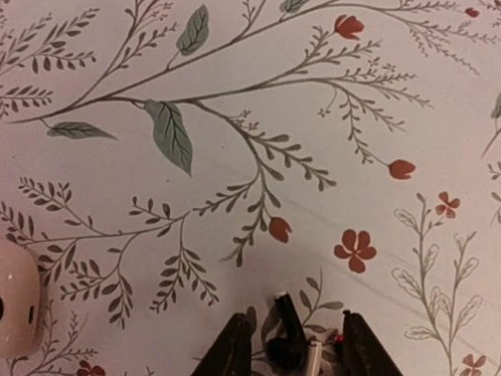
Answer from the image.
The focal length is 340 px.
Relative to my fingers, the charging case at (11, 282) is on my left.
